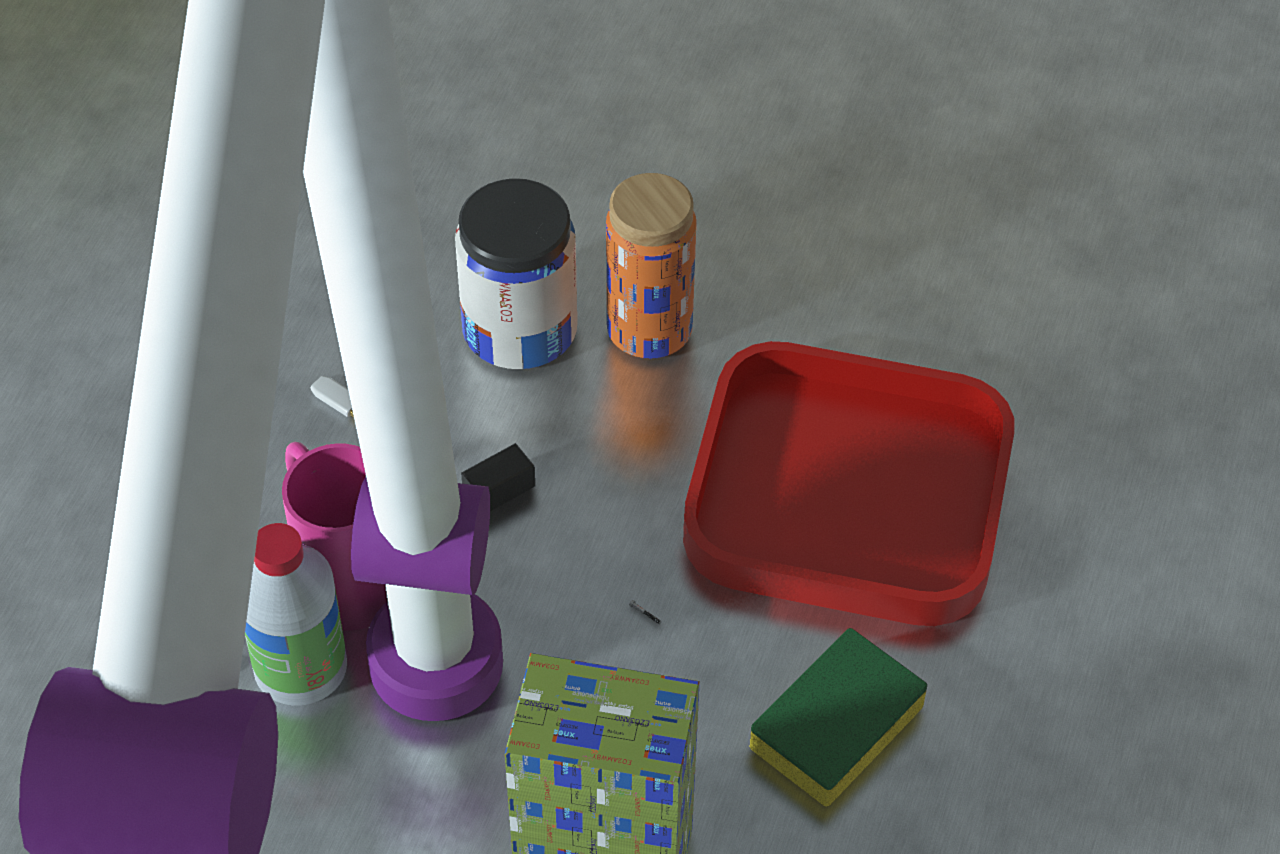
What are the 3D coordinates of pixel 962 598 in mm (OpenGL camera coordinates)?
(207, -110, -1599)

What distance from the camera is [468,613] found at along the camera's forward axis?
5.037 ft

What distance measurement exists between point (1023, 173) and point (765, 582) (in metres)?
0.426

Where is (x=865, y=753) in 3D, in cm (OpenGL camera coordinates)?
(13.9, -20.1, -153.3)

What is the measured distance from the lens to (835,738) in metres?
1.535

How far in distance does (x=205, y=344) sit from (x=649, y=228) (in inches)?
31.54

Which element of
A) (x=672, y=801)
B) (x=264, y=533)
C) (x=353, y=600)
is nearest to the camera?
(x=672, y=801)

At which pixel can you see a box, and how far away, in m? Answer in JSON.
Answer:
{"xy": [601, 760], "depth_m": 1.355}

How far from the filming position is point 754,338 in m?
1.758

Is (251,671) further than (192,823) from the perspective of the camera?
Yes

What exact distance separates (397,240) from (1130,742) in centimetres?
63.9

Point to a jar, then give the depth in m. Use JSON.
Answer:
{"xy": [517, 273], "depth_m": 1.658}

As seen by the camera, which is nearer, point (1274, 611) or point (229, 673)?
point (229, 673)

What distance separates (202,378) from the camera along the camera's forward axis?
2.813 feet

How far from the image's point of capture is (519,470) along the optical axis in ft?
5.435

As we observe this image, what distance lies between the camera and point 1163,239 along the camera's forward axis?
5.957 feet

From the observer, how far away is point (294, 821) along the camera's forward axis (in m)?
1.529

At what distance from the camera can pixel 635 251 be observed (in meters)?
1.652

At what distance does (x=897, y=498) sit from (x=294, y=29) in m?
0.849
